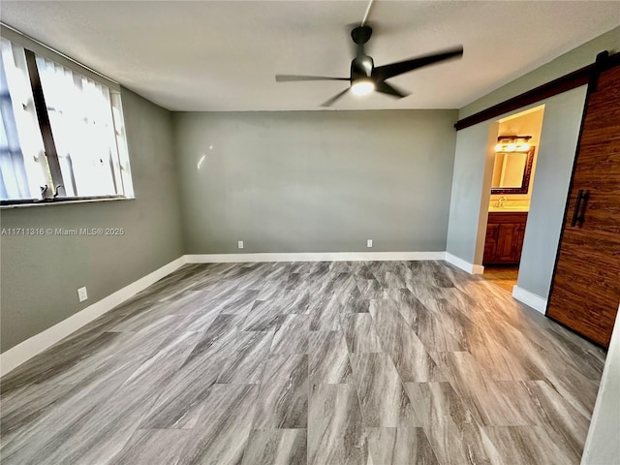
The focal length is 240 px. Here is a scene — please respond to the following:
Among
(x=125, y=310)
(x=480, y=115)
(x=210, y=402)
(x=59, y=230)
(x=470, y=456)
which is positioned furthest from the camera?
(x=480, y=115)

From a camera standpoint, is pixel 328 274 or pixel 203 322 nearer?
pixel 203 322

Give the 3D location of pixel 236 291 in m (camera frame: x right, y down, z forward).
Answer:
(-0.96, 0.77, 3.14)

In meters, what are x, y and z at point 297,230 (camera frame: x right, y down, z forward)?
(-0.22, -0.04, 4.30)

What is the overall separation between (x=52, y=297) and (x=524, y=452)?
138 inches

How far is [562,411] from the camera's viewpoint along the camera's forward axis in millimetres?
1428

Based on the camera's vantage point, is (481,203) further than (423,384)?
Yes

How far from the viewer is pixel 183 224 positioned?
421cm

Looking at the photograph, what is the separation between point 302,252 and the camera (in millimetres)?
4359

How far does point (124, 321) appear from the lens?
2.46 metres

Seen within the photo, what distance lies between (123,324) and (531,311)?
168 inches

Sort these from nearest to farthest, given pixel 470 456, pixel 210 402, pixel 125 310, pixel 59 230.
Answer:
pixel 470 456 → pixel 210 402 → pixel 59 230 → pixel 125 310

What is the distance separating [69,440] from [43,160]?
7.08 ft

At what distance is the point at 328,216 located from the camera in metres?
4.26

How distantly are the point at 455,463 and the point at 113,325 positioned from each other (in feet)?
9.63

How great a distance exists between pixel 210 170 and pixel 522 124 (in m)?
5.26

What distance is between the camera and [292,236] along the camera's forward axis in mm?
4316

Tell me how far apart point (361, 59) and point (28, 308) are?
331 centimetres

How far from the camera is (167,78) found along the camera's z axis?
8.89 feet

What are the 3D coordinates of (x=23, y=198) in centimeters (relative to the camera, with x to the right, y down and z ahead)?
(-229, -28, 192)

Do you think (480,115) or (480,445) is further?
(480,115)

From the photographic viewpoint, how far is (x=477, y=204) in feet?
11.6

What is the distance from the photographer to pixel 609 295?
1.96m
